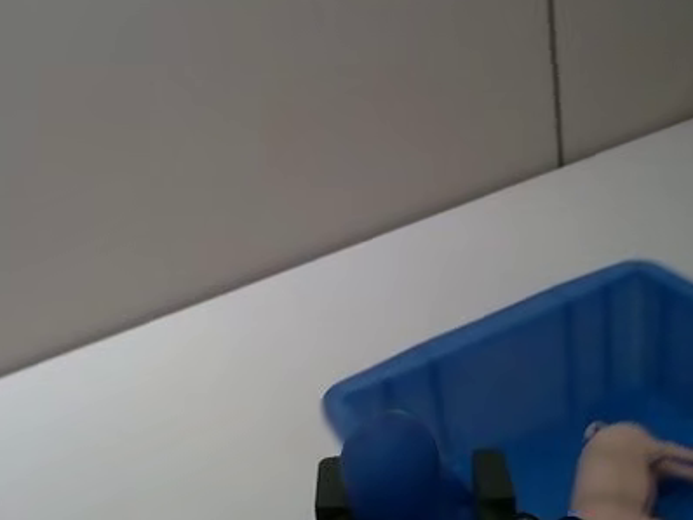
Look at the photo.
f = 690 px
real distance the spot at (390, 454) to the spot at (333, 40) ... 15.7 inches
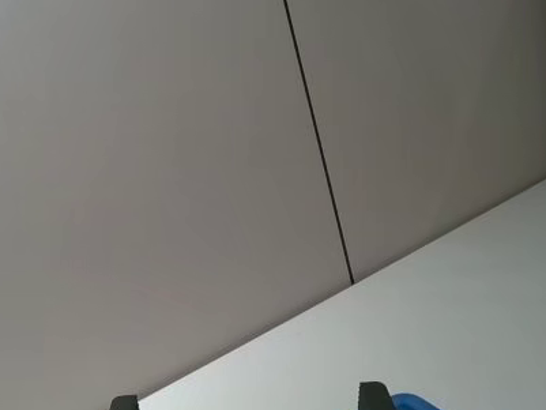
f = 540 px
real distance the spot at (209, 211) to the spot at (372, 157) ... 8.6 inches
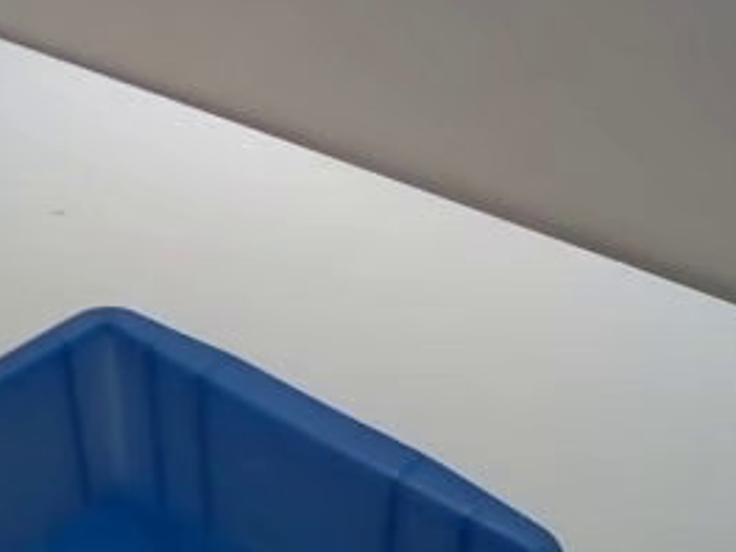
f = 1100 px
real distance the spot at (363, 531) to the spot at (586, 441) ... 5.4 inches
